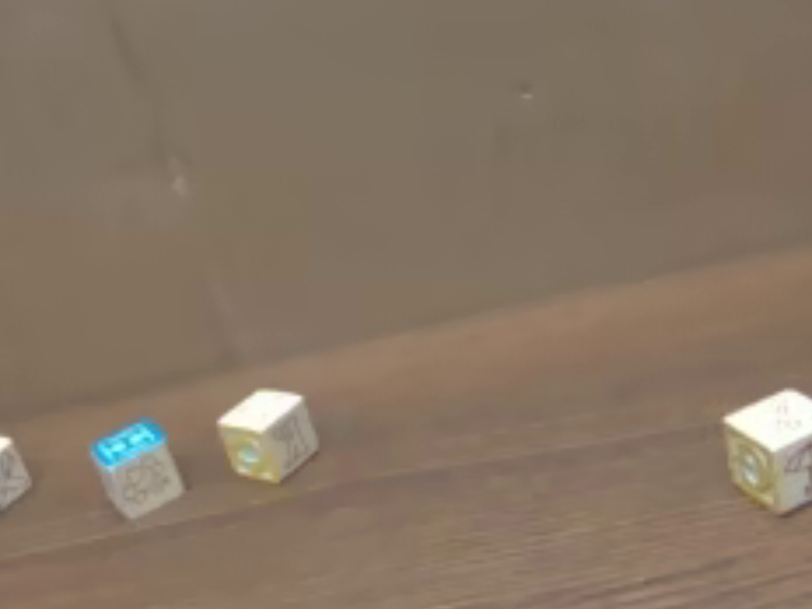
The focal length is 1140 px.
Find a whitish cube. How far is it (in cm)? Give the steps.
Pixel: (789, 446)
Endpoints: (763, 399), (809, 498)
Size in the image = √((809 − 763)² + (498 − 399)²) = 109 px
True size ≈ 3.9 cm
Depth = focal length × true size ÷ size in the image = 1140 × 3.9 ÷ 109 = 40.8 cm
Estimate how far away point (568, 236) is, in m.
0.611
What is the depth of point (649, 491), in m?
0.443
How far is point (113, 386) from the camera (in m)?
0.672
